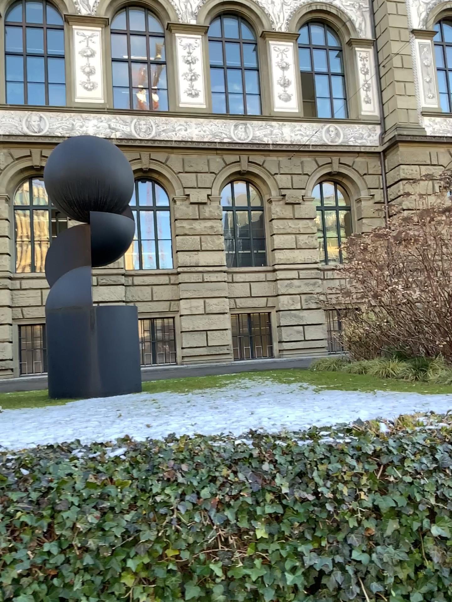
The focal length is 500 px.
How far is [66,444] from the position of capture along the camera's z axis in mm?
2465

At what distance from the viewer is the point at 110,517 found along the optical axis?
6.49 ft

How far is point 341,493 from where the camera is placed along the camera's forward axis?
222 cm

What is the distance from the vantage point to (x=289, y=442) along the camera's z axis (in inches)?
94.8

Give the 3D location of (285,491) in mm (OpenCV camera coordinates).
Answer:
(256, 844, 2137)

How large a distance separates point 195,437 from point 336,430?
2.46ft

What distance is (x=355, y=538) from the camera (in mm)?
2141

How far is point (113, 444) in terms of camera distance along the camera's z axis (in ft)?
8.00

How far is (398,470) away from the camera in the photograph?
2.34m

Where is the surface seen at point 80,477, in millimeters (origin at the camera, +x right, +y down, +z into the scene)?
(-604, 764, 2082)

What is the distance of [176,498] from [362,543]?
822 millimetres

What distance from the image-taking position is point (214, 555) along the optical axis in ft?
6.71

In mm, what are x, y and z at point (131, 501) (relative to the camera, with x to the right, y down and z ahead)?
(-378, 839, 2027)

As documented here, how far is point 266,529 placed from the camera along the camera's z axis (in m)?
2.08

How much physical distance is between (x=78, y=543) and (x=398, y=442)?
60.8 inches
